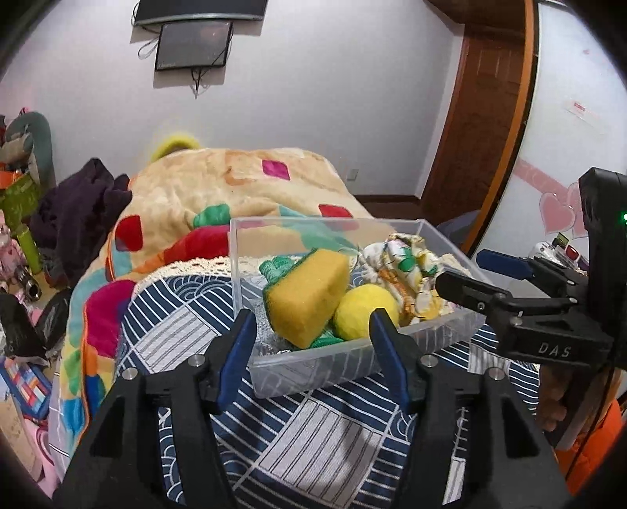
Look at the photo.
**distance camera the bin at (449, 243)
[millimetres]**
270 mm

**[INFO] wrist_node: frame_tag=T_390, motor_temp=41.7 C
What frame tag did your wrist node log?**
The logged frame tag is T_390.

**Distance of the spot at pixel (269, 181) from the lens, in millimetres?**
622 mm

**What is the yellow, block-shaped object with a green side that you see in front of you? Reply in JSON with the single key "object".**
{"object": "sponge"}

**What distance separates the yellow ball at (363, 310) from the camera, in millimetres?**
161 mm

**Is the spot at pixel (209, 371) at less than 110 mm from the camera? Yes or no?**
Yes

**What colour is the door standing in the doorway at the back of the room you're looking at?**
The door is brown.

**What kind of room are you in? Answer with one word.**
Bedroom

